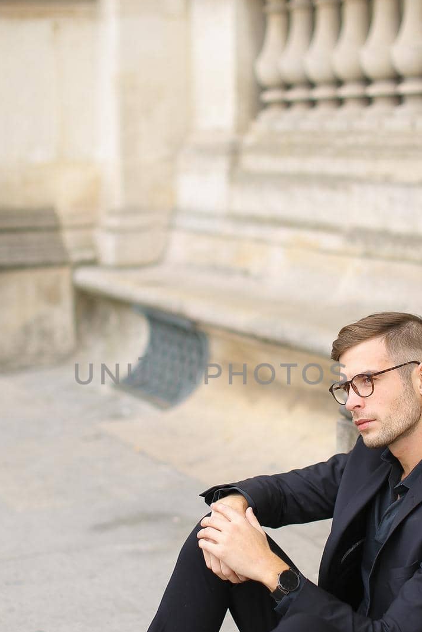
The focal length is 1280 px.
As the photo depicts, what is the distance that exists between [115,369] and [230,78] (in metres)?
1.74

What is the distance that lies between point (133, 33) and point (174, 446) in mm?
2601

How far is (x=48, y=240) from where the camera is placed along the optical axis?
7.44 metres

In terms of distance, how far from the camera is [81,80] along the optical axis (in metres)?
7.45

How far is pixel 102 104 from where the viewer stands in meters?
7.42

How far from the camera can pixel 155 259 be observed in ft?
24.4

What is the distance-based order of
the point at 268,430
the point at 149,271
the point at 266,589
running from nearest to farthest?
the point at 266,589
the point at 268,430
the point at 149,271

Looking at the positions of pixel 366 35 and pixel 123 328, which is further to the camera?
pixel 123 328

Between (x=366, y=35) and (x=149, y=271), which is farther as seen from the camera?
(x=149, y=271)

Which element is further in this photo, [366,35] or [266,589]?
[366,35]

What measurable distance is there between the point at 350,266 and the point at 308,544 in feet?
5.82

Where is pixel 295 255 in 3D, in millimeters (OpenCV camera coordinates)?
(414, -295, 6250)

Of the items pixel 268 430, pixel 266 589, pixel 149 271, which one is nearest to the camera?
pixel 266 589

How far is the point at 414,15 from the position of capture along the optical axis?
5.62 meters

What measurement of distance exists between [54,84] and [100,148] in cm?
45

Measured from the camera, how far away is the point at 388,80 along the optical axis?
591cm

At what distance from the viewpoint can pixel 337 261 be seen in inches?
234

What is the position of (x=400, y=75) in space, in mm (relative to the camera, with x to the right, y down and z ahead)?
(864, -1094, 5879)

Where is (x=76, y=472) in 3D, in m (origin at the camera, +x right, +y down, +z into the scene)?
(-0.57, 0.67, 5.41)

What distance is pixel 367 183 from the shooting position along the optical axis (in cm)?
580

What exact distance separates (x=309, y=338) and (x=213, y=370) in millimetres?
1154

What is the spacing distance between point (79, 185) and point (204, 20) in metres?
1.21

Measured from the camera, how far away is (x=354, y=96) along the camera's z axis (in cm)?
610
